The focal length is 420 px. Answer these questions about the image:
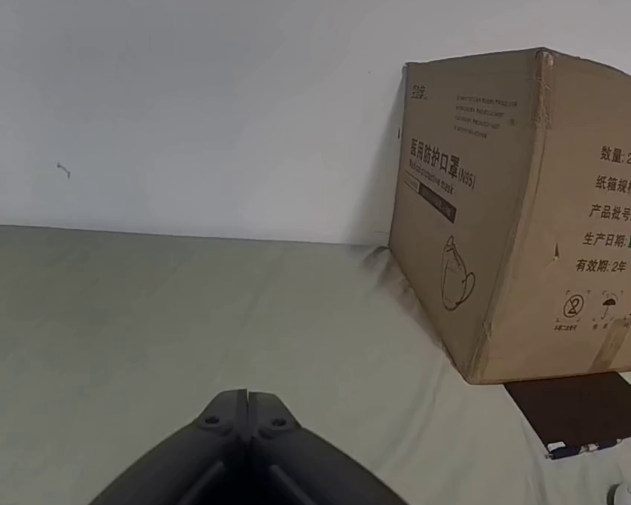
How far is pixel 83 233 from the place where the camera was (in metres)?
1.024

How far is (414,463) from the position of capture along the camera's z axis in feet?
1.536

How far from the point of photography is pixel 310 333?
72.1cm

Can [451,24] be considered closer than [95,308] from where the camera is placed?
No

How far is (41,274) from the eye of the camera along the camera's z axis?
77.5 cm

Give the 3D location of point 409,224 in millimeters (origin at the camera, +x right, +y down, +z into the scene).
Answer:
(227, -65, 1002)

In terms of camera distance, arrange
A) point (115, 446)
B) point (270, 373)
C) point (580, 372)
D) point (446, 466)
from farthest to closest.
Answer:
point (580, 372) > point (270, 373) > point (446, 466) > point (115, 446)

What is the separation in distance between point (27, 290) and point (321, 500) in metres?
0.854

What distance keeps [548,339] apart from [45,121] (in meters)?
1.265

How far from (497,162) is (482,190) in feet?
0.204

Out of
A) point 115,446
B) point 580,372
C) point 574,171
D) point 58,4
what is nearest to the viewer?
point 115,446

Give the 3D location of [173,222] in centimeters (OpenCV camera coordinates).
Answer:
(-38.7, -7.9, 110.8)

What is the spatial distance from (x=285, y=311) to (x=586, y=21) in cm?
120.7

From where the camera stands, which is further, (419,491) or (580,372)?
(580,372)

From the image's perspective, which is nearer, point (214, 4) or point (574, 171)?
point (574, 171)

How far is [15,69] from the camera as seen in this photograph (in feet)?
2.912

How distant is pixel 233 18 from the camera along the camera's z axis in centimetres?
92.8

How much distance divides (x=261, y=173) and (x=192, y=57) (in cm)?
35.3

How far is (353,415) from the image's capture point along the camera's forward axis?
54.3cm

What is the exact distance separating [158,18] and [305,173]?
0.562 metres

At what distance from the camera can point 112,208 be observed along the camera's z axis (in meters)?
1.073

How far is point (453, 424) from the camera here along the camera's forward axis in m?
0.538

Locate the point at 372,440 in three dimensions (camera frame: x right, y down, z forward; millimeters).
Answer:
(78, 236, 503)
